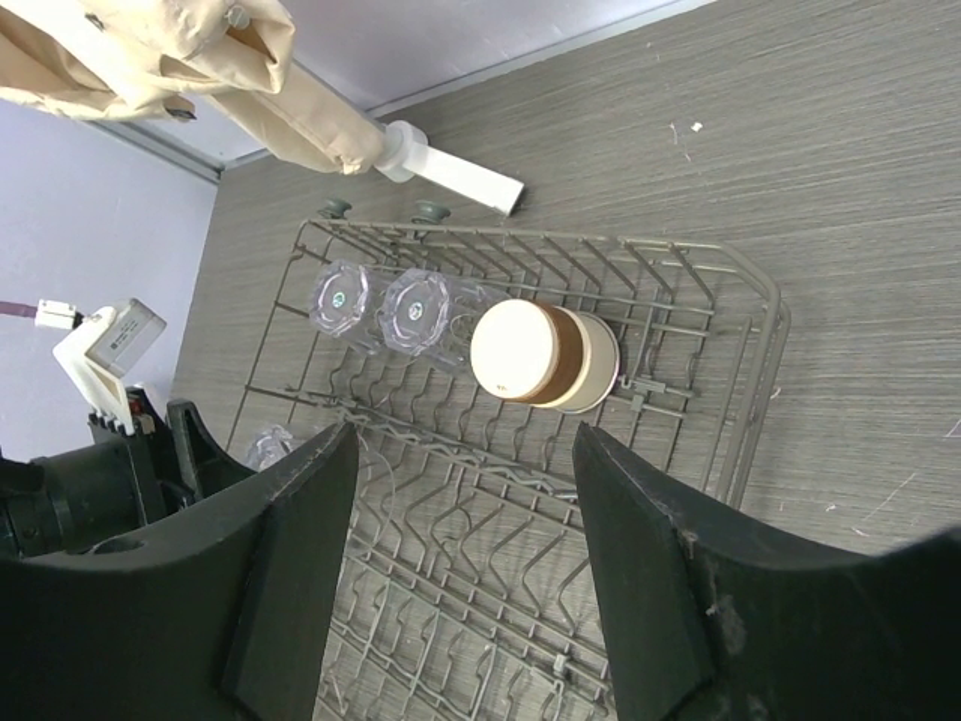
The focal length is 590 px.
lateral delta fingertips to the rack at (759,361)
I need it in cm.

16.4 centimetres right

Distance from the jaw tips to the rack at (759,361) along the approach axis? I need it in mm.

134 millimetres

